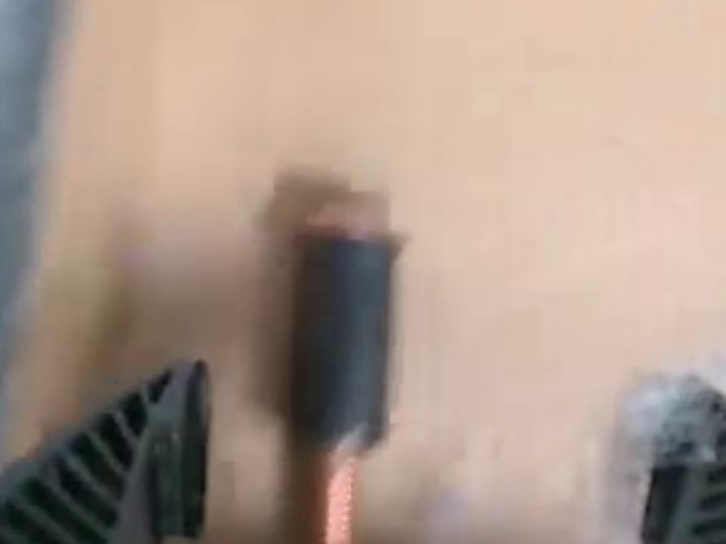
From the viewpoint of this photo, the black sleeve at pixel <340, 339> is 18.4 cm away.
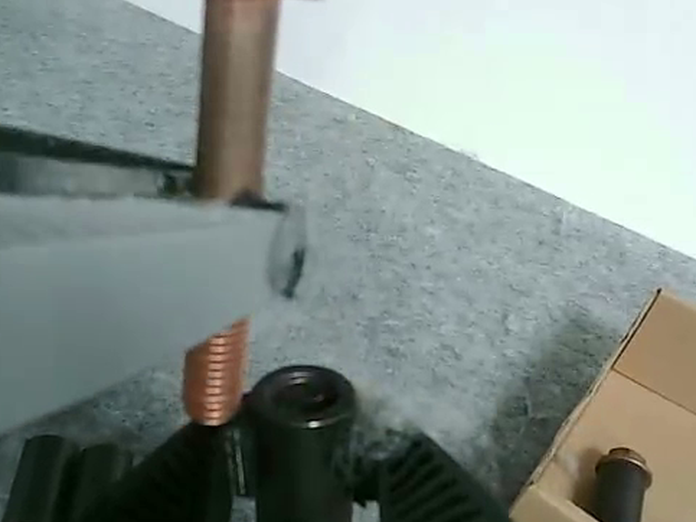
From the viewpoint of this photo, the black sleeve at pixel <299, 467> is 10.5 cm away.
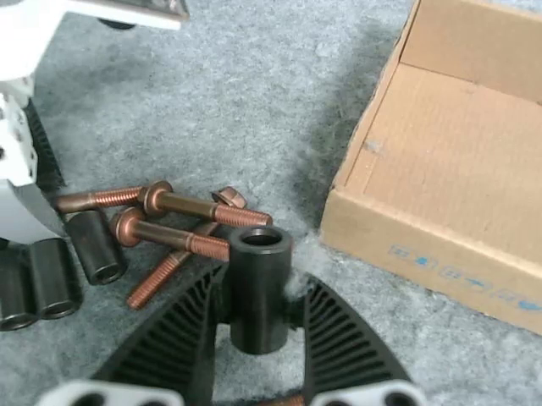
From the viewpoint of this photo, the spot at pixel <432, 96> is 24.5 cm away.
